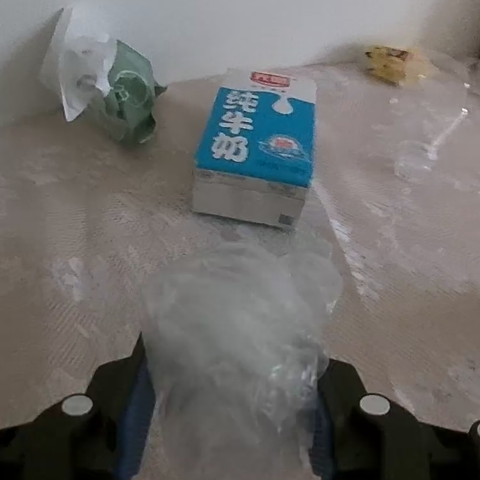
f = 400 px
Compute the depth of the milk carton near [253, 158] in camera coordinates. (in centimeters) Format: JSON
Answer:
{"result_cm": 20.7}
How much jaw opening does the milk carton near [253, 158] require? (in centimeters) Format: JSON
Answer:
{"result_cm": 6.3}
